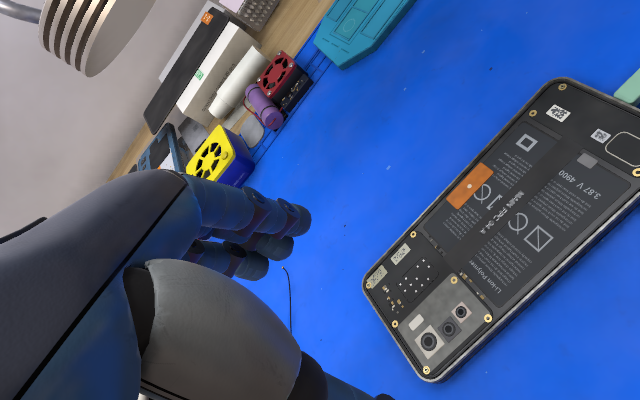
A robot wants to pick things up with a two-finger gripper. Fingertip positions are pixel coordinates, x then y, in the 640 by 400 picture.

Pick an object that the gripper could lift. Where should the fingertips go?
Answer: [[256, 122], [309, 57]]

